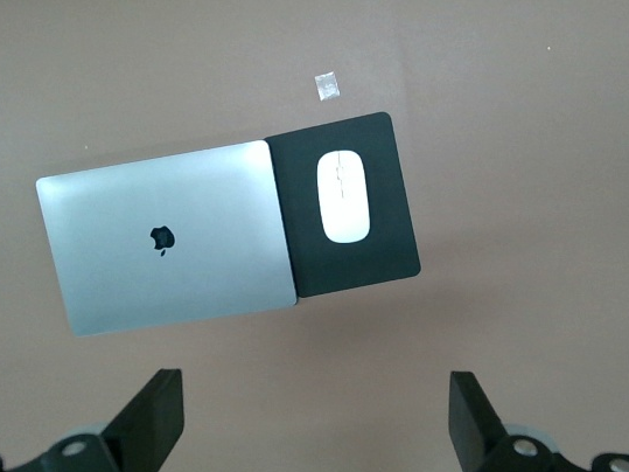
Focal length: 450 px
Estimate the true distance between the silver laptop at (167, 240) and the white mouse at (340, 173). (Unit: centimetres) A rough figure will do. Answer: About 23 centimetres.
